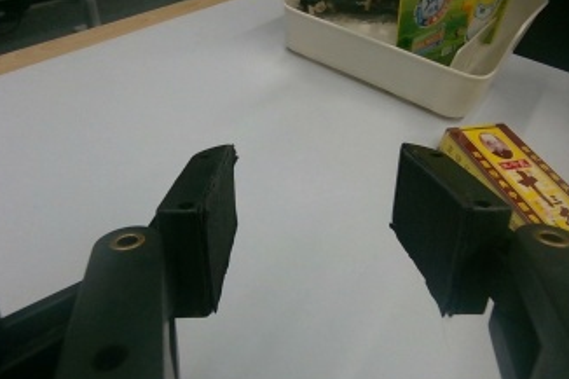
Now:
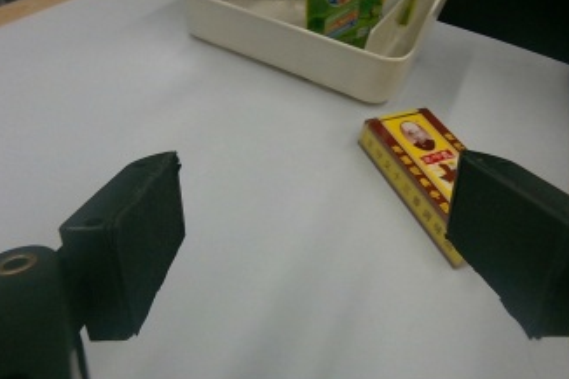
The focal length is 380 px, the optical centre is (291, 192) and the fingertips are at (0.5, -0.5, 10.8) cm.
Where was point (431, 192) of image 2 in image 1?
[509, 192]
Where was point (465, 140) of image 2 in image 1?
[540, 154]
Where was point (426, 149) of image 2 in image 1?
[504, 157]
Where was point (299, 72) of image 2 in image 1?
[384, 86]
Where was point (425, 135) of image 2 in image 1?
[502, 146]
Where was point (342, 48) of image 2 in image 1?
[428, 64]
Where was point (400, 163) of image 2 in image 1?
[480, 166]
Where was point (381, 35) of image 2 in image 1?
[466, 54]
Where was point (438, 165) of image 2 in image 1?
[516, 171]
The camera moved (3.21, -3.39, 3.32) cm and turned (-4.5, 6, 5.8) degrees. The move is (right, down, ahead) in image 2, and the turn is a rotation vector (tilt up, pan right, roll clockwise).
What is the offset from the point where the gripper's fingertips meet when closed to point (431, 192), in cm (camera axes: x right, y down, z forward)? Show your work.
In image 1: (509, 192)
Lens distortion: small
Corrected for the turn = (509, 192) rotated by (4.5, -6, -5.8) degrees = (457, 144)
Disparity in y = 144 - 192 = -48 px
Pixels from centre = 144 - 192 = -48 px
Depth = (focal length * move down - pixels from centre * move ahead) / disparity = (380 * (-3.39) - (-48) * 3.32) / (-48) = (-1288.2 - (-159.36)) / (-48) = -1128.84 / (-48) = 23.5 cm
Right of the camera = (x - centre x) * depth / focal length = (431 - 291) * 23.5 / 380 = 8.7 cm
Down from the camera = (y - centre y) * depth / focal length = (192 - 192) * 23.5 / 380 = 0.0 cm
Offset = (right, down, depth) - fingertips = (8.7, 0.0, 23.5) - (0.5, -0.5, 10.8) = (8.2, 0.5, 12.7) cm
Is that point where the fingertips would close? no
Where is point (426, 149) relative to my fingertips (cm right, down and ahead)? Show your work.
In image 1: (504, 157)
Lens distortion: small
Corrected for the turn = (504, 157) rotated by (4.5, -6, -5.8) degrees = (451, 111)
Disparity in y = 111 - 149 = -38 px
Pixels from centre = 111 - 192 = -81 px
Depth = (focal length * move down - pixels from centre * move ahead) / disparity = (380 * (-3.39) - (-81) * 3.32) / (-38) = (-1288.2 - (-268.92)) / (-38) = -1019.28 / (-38) = 26.8 cm
Right of the camera = (x - centre x) * depth / focal length = (426 - 291) * 26.8 / 380 = 9.5 cm
Down from the camera = (y - centre y) * depth / focal length = (149 - 192) * 26.8 / 380 = -3.0 cm
Offset = (right, down, depth) - fingertips = (9.5, -3.0, 26.8) - (0.5, -0.5, 10.8) = (9.0, -2.5, 16.0) cm
Is that point where the fingertips would close? no
